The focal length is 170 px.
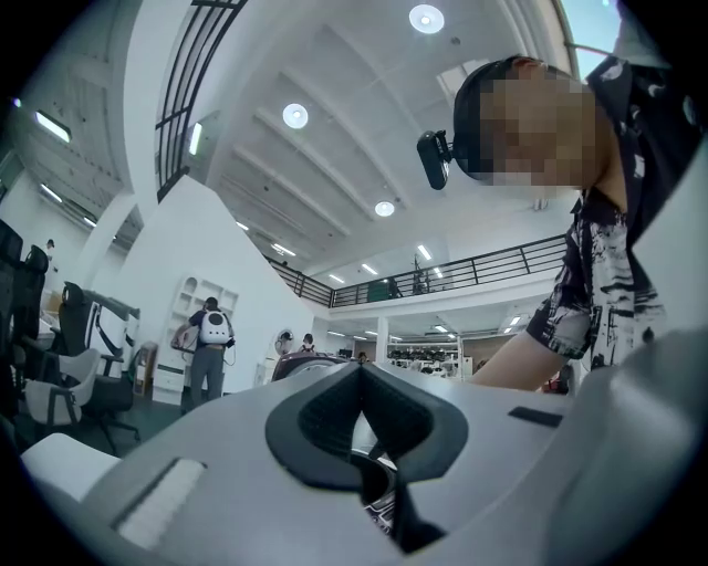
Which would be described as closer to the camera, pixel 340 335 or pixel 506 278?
pixel 506 278

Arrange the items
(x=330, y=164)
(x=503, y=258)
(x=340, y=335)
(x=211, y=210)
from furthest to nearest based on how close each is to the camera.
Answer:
(x=340, y=335) → (x=330, y=164) → (x=503, y=258) → (x=211, y=210)

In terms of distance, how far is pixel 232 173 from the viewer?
453.7cm

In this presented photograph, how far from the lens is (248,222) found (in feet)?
21.719

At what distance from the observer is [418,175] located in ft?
14.923

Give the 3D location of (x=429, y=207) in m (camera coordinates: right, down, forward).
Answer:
(2.585, -2.613, 5.364)

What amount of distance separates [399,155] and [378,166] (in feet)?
2.275

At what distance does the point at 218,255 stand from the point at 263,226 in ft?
17.553

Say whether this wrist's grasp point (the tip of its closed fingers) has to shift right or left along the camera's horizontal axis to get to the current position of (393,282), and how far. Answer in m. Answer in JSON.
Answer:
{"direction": "right", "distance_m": 1.233}

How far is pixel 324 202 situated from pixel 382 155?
2831 millimetres

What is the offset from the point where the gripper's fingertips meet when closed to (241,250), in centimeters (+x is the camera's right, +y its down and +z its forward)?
(-227.2, -66.0, 279.3)

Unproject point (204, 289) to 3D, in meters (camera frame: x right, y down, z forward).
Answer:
(-2.564, 0.136, 2.245)

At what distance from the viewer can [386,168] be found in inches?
176.87

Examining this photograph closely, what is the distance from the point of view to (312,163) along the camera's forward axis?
15.098 feet

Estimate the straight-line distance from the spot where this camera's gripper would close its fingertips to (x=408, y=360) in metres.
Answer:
4.589

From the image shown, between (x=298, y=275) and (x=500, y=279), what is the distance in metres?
6.180

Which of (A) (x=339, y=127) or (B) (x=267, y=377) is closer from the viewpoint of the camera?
(B) (x=267, y=377)

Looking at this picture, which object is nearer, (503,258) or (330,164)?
(503,258)

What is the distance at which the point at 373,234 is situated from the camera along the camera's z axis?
6727 mm

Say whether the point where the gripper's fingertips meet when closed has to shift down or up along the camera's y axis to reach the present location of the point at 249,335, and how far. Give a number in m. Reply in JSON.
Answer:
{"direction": "down", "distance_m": 0.985}

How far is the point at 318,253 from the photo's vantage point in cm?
892.6

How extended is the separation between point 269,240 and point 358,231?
4.390 metres

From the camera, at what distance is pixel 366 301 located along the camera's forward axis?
232.59 inches

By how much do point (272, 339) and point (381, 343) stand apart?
292.5 centimetres

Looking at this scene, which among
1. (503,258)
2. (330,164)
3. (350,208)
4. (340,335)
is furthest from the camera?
(340,335)

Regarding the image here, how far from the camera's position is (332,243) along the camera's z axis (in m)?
8.132

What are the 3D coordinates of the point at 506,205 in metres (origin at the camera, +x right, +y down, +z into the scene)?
(4.365, -2.225, 3.670)
